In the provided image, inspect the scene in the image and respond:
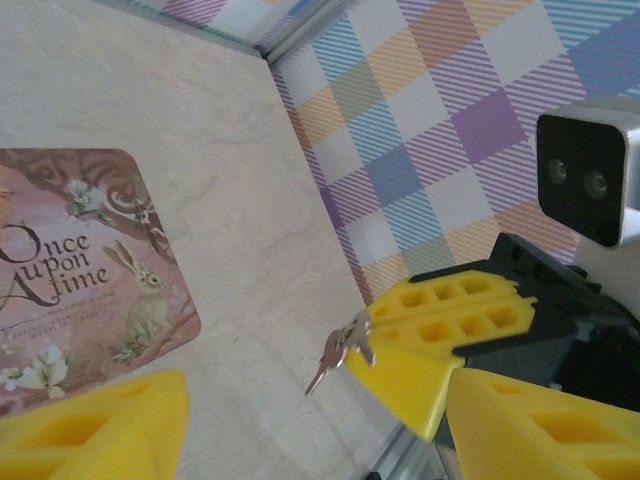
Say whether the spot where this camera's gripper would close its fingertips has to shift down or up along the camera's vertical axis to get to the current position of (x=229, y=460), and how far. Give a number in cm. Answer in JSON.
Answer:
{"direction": "down", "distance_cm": 19.4}

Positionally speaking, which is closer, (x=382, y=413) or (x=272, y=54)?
(x=382, y=413)

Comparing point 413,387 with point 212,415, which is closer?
point 413,387

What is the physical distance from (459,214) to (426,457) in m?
0.431

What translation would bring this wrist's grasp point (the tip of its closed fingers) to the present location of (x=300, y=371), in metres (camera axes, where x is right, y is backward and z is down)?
(-0.019, -0.439, 0.141)

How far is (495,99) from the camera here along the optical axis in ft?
2.012

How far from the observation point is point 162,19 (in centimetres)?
59.0

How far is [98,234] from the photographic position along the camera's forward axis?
0.300 m

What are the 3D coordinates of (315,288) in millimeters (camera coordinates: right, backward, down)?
(2, -623, 75)

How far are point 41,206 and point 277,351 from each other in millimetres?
325

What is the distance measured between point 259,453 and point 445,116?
574 mm

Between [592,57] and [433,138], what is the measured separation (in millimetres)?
239

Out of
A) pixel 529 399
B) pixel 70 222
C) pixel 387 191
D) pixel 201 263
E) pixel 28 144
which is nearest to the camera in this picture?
pixel 529 399

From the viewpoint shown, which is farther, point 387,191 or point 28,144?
point 387,191

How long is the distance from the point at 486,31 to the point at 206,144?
46.5cm

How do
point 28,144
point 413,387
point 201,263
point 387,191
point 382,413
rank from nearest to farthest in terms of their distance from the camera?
point 413,387, point 28,144, point 201,263, point 382,413, point 387,191

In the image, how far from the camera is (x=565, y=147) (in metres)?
0.128

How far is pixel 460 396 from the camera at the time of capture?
86 mm

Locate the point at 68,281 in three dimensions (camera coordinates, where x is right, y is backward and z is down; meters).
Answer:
(-0.172, -0.272, 0.028)

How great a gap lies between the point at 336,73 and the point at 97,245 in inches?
23.71

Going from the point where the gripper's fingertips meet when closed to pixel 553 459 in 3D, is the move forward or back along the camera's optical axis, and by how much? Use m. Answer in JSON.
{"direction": "back", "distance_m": 0.037}

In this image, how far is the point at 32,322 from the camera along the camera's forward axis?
0.814 ft

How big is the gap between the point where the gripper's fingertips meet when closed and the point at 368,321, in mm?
47

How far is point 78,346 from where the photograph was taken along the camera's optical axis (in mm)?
263

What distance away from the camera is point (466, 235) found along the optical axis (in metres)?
0.667

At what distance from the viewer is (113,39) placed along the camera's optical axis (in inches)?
19.28

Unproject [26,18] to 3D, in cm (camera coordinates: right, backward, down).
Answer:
(-30.3, -41.0, -23.5)
